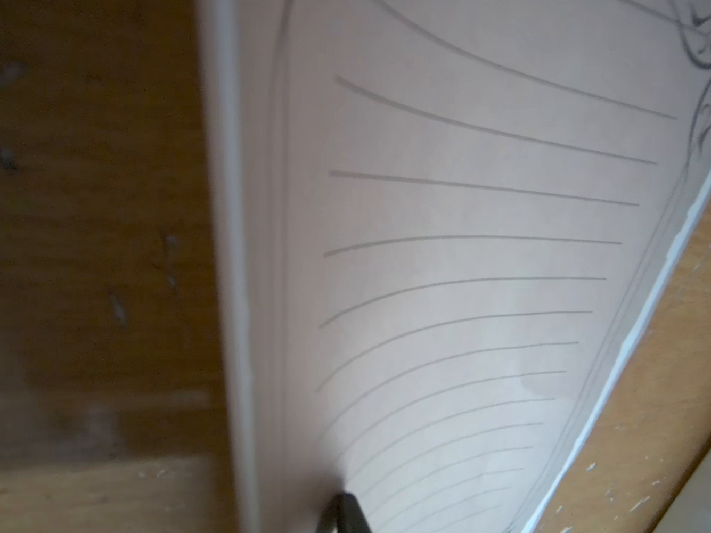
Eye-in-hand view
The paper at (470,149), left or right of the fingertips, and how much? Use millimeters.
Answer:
36 mm to the right.
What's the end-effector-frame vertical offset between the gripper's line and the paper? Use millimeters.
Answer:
82 mm up.
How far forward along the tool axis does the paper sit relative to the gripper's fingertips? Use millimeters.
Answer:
22 mm.
